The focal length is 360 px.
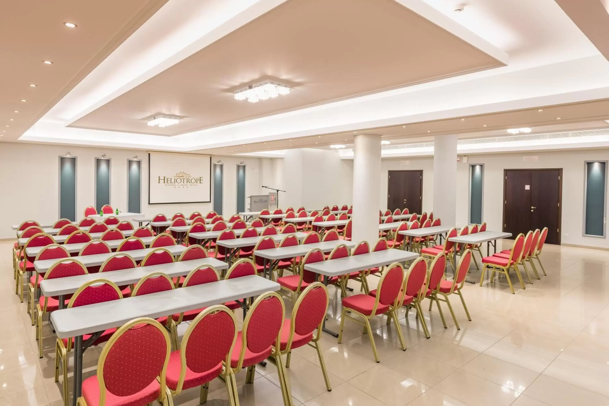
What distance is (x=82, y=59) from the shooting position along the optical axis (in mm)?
3941

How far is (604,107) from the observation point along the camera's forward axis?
566cm

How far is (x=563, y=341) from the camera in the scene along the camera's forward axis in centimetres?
474

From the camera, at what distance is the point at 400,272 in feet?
14.2

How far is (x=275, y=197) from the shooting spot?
57.3ft

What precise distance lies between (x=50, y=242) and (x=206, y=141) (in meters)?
8.42

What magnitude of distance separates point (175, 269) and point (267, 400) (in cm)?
196

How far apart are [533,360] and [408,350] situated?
140 cm

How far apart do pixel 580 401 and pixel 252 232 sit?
5642mm

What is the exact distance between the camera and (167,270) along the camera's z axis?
4395 millimetres

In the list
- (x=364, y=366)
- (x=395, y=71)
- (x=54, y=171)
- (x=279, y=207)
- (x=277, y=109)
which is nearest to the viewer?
(x=364, y=366)

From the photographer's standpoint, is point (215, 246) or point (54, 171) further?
point (54, 171)

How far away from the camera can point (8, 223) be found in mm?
12172

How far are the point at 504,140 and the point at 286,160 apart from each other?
29.1 ft

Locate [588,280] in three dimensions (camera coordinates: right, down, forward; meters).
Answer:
(6.23, 1.69, 7.88)

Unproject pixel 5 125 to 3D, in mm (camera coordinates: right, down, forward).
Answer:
(-6956, -1812, 8367)

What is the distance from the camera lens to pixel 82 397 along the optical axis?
246 cm

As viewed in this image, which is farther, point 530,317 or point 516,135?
point 516,135

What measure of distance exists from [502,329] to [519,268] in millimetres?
4622

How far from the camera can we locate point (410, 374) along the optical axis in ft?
12.5

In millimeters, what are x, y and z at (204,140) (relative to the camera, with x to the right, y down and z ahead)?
(-3927, -2471, 14094)

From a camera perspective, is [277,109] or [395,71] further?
[277,109]

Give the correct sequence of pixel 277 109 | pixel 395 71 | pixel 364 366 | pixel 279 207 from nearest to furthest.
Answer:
pixel 364 366
pixel 395 71
pixel 277 109
pixel 279 207
